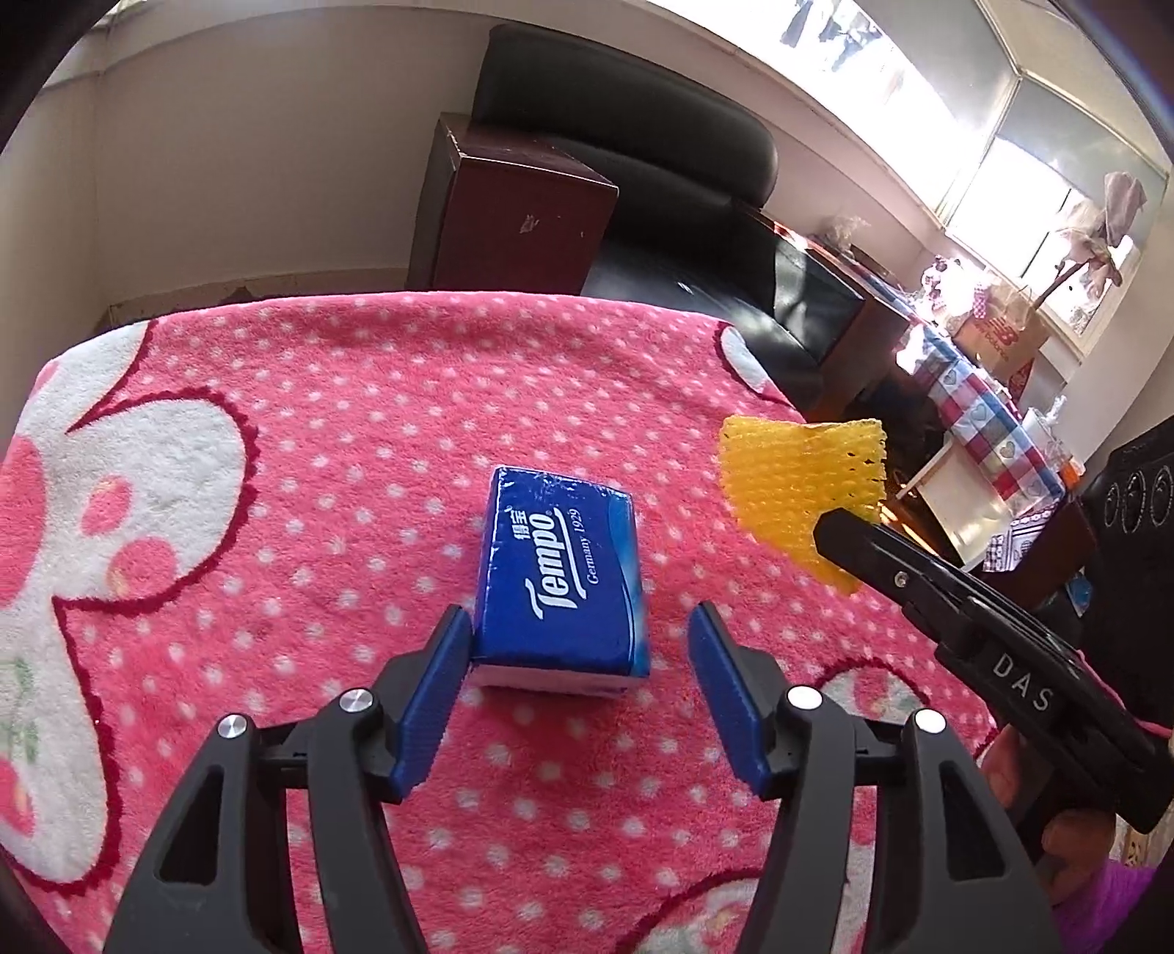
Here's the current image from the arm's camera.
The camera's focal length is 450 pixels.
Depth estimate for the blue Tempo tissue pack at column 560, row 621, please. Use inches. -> 5.0 inches.
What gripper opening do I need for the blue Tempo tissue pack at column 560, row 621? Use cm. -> 5.2 centimetres.
